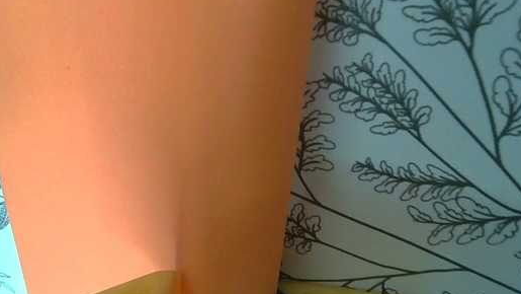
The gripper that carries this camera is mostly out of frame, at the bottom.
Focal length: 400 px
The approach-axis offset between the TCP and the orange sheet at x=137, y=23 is 0.7 centimetres.
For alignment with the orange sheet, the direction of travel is left.
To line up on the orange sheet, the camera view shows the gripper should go up.
